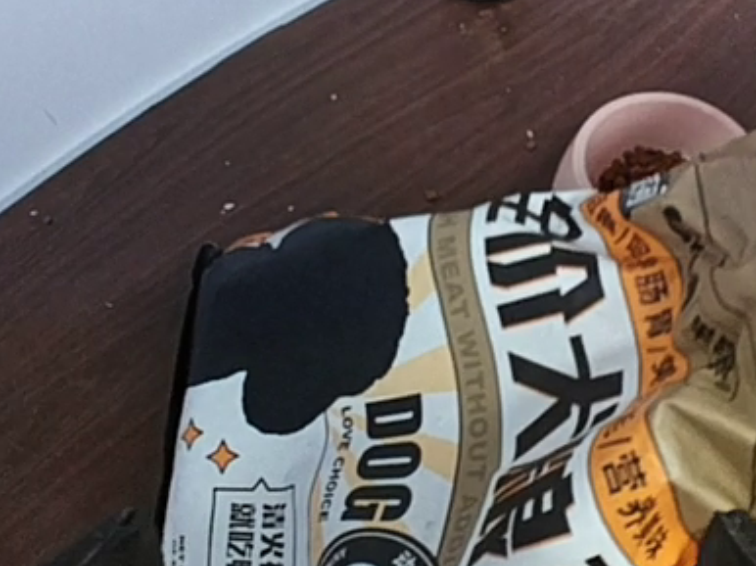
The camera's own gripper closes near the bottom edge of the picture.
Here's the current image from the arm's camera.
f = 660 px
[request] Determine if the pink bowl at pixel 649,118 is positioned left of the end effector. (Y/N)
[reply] N
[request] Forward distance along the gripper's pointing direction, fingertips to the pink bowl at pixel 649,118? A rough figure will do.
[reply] 401 mm
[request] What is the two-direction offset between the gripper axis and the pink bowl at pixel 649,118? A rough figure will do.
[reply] right by 164 mm, then down by 41 mm
